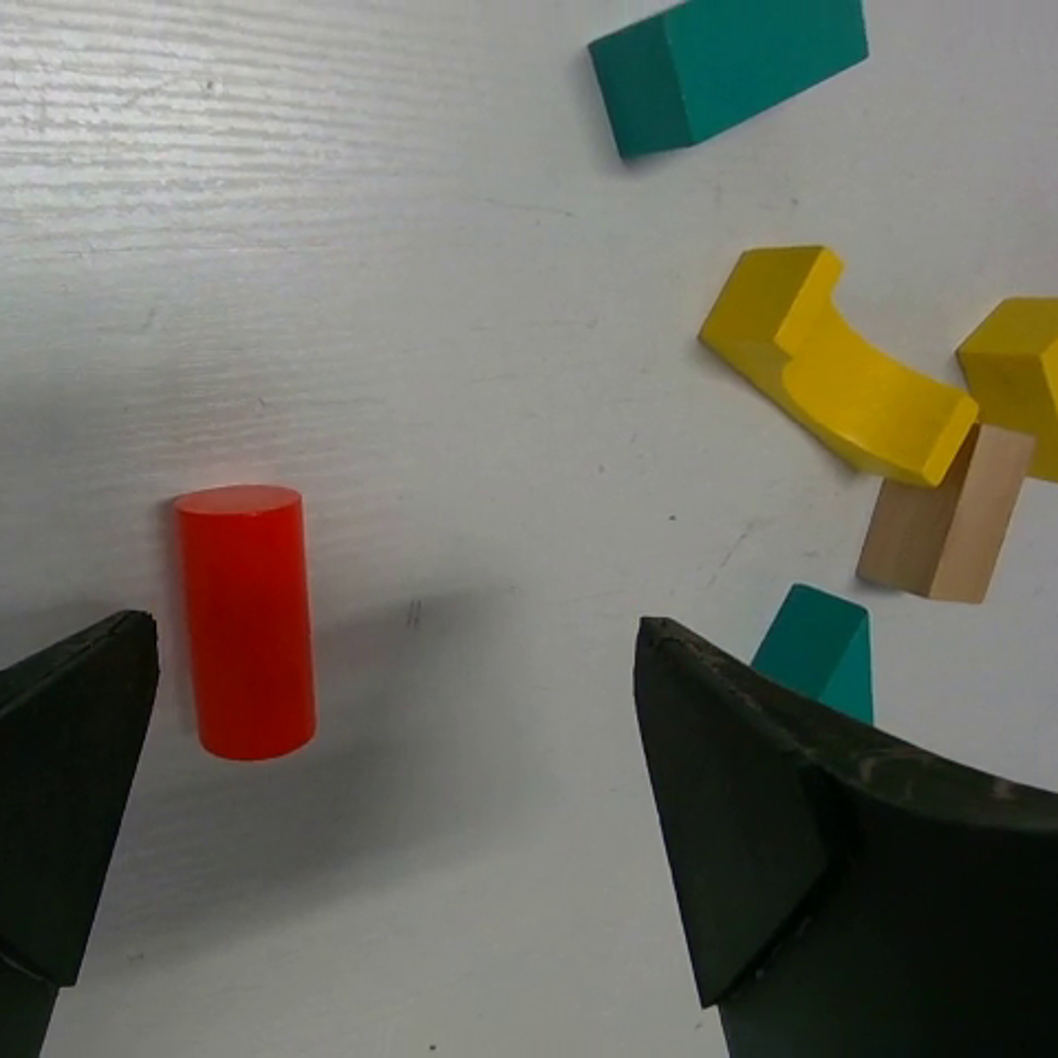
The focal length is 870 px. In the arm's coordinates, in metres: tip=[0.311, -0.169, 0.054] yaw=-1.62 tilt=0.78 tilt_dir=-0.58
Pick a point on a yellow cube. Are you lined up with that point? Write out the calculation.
Yellow cube: pixel (1039, 364)
Going straight down, the gripper lands at: (311, 574)
Gap right in the image ≈ 0.198 m
Gap up in the image ≈ 0.042 m
Image right, in the arm's axes = (cos(yaw), sin(yaw)) = (cos(-1.62), sin(-1.62)) = (-0.049, -0.999)
Image up, in the arm's axes = (-sin(yaw), cos(yaw)) = (0.999, -0.049)
Move = gap right × image right + gap up × image up = 0.198 × (-0.049, -0.999) + 0.042 × (0.999, -0.049) = (0.032, -0.200) m
Target = tip + move = (0.311, -0.169) + (0.032, -0.200) = (0.343, -0.369) m
Distance to move = √(0.032² + (-0.200)²) = 0.203 m
Lined up (within 0.02 m)? 0.203 ≥ 0.02, so no
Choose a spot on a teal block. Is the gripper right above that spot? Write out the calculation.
Teal block: pixel (814, 651)
Going straight down, the gripper lands at: (311, 574)
Gap right in the image ≈ 0.137 m
Gap up in the image ≈ -0.035 m
Image right, in the arm's axes = (cos(yaw), sin(yaw)) = (cos(-1.62), sin(-1.62)) = (-0.049, -0.999)
Image up, in the arm's axes = (-sin(yaw), cos(yaw)) = (0.999, -0.049)
Move = gap right × image right + gap up × image up = 0.137 × (-0.049, -0.999) + (-0.035) × (0.999, -0.049) = (-0.042, -0.135) m
Target = tip + move = (0.311, -0.169) + (-0.042, -0.135) = (0.269, -0.304) m
Distance to move = √((-0.042)² + (-0.135)²) = 0.141 m
Lined up (within 0.02 m)? 0.141 ≥ 0.02, so no
